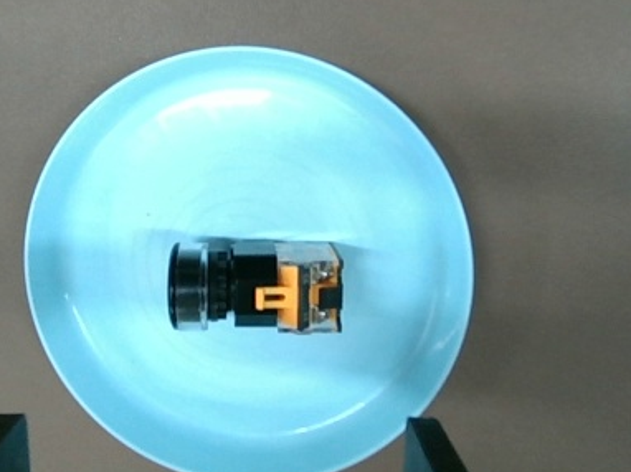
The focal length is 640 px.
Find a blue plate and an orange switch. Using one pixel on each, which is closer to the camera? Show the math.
Blue plate: at (119, 172), depth ≈ 27.4 cm
Orange switch: at (255, 286), depth ≈ 24.2 cm
Compare the depths: 24.2 < 27.4
Closer to the camera: orange switch
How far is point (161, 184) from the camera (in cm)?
27.4
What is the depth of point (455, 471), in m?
0.124
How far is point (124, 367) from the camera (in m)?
0.293
